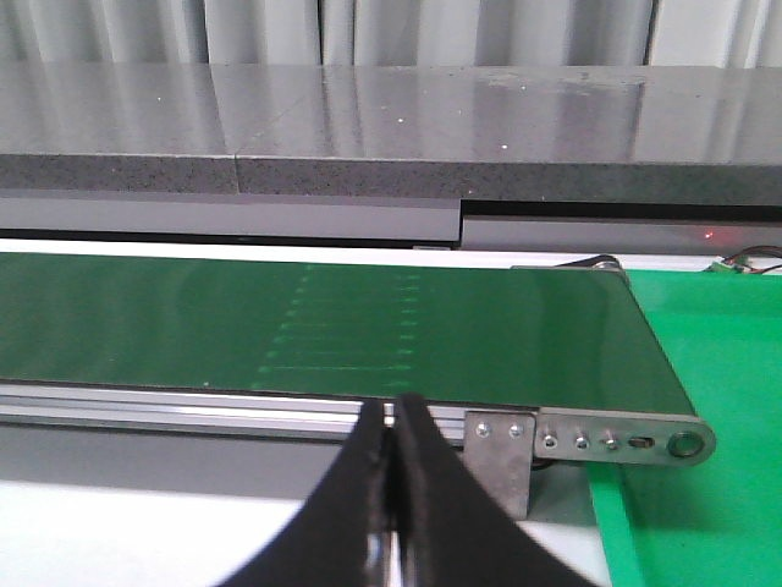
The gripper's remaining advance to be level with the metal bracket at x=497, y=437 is 0.15 m.
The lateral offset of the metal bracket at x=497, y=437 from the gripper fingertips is 0.05 m right.
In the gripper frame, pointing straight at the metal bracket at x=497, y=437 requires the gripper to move down.
